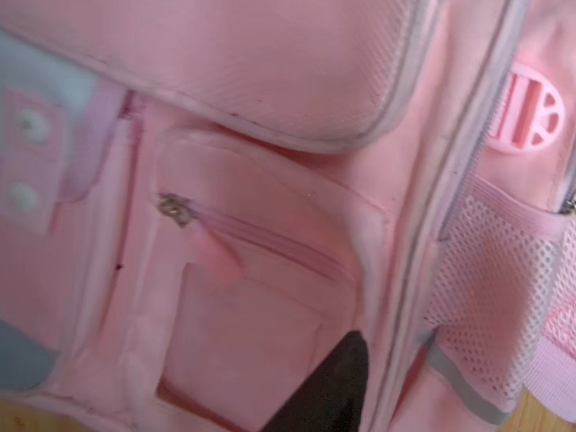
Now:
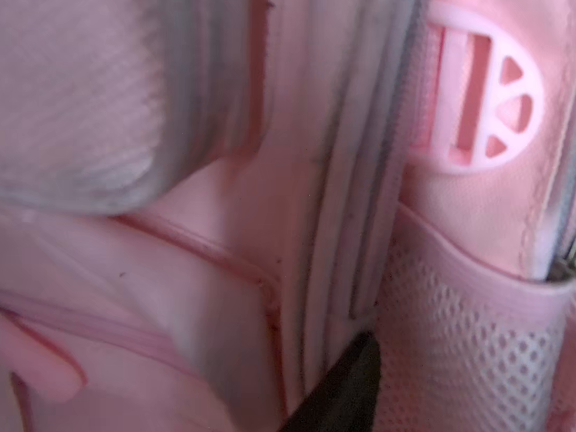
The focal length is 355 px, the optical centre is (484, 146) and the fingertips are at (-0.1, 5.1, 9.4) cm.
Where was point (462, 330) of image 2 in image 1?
[513, 241]
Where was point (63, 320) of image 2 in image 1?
[239, 229]
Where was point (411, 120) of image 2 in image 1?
[493, 122]
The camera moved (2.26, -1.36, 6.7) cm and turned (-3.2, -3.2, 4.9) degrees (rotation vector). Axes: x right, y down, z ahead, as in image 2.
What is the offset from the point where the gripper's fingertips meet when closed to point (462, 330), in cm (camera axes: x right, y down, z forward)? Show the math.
In image 1: (513, 241)
Lens distortion: small
Without the rotation = (513, 241) rotated by (3.2, 3.2, -4.9) degrees = (540, 217)
Parallax in y = 217 - 330 = -113 px
Pixels from centre = 217 - 146 = 71 px
Depth = (focal length · move down - pixels from centre · move ahead) / parallax = (355 · (-1.36) - 71 · 6.7) / (-113) = (-482.8 - 475.7) / (-113) = -958.5 / (-113) = 8.5 cm
Right of the camera ≈ -0.5 cm
Down from the camera ≈ 4.1 cm
Offset = (right, down, depth) - fingertips = (-0.5, 4.1, 8.5) - (-0.1, 5.1, 9.4) = (-0.4, -1.0, -0.9) cm
Between the fingers? maybe
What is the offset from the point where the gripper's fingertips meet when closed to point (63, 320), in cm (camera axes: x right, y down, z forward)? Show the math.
In image 1: (239, 229)
Lens distortion: small
Without the rotation = (239, 229) rotated by (3.2, 3.2, -4.9) degrees = (277, 225)
Parallax in x = 277 - 63 = 214 px
Pixels from centre = 277 - 484 = -207 px
Depth = (focal length · move right - pixels from centre · move ahead) / parallax = (355 · 2.26 - (-207) · 6.7) / 214 = (802.3 - (-1386.9)) / 214 = 2189.2 / 214 = 10.2 cm
Right of the camera ≈ -12.1 cm
Down from the camera ≈ 4.7 cm
Offset = (right, down, depth) - fingertips = (-12.1, 4.7, 10.2) - (-0.1, 5.1, 9.4) = (-12.0, -0.4, 0.8) cm
Between the fingers? no
